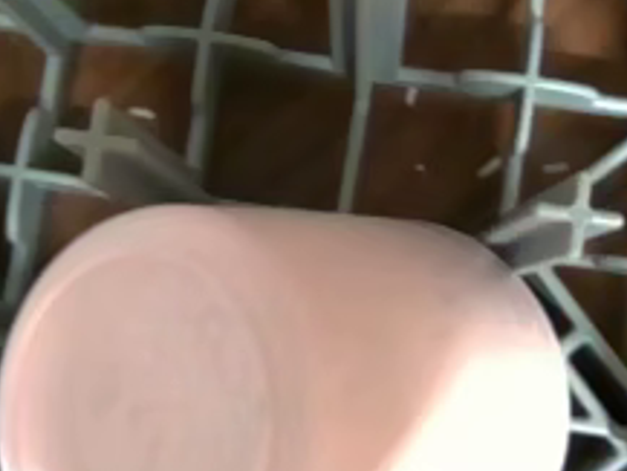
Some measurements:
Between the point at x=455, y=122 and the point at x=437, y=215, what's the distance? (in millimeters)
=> approx 24mm
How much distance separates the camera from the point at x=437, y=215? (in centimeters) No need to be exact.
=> 23cm, roughly.
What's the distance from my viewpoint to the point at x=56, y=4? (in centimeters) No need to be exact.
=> Looks like 21cm.
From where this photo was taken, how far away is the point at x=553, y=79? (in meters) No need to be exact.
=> Around 0.23m.
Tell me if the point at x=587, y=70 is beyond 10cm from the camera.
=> yes
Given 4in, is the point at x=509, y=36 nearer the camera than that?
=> no
